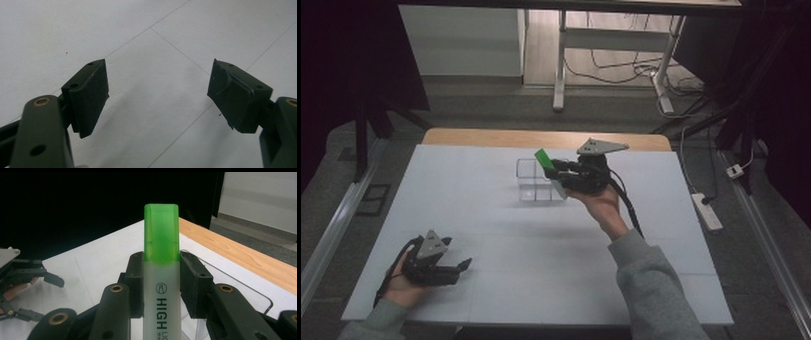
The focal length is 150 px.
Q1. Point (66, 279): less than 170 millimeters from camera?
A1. no

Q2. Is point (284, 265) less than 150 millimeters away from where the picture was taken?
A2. no

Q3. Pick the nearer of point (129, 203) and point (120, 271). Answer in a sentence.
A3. That's point (120, 271).

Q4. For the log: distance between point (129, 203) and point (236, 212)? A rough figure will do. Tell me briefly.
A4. About 1181 millimeters.

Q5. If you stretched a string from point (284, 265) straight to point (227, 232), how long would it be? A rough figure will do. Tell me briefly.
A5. Around 1348 millimeters, point to point.

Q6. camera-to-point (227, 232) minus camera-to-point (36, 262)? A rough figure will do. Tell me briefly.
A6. Roughly 1248 millimeters farther from the camera.

